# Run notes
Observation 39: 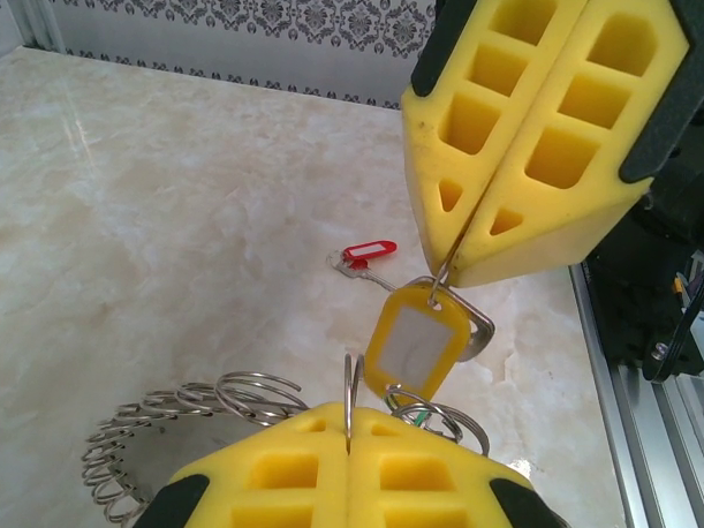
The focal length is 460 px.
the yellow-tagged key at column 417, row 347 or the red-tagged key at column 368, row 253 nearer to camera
The yellow-tagged key
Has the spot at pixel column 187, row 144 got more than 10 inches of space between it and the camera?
Yes
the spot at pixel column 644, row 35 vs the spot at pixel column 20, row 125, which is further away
The spot at pixel column 20, row 125
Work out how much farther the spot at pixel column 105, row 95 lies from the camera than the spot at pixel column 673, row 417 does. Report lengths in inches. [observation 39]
~9.2 inches
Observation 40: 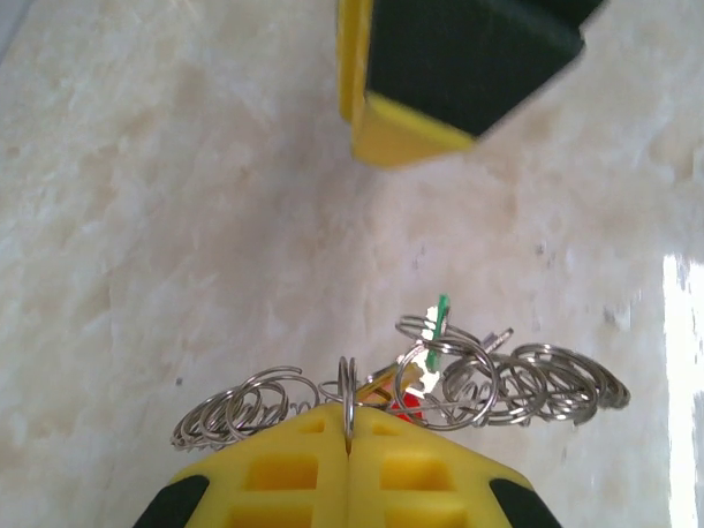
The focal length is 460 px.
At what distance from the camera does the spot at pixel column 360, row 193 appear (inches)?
~12.4 inches
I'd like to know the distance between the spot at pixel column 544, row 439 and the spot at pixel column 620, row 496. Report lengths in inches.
~1.6 inches
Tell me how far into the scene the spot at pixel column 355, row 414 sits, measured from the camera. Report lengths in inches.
~3.3 inches
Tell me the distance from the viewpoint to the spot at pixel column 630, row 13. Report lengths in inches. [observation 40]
~12.1 inches
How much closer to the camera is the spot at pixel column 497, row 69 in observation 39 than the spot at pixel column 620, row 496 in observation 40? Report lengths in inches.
4.9 inches
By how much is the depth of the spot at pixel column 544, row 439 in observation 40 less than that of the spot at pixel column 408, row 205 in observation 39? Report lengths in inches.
8.4 inches
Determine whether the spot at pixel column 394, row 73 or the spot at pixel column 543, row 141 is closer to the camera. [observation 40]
The spot at pixel column 394, row 73
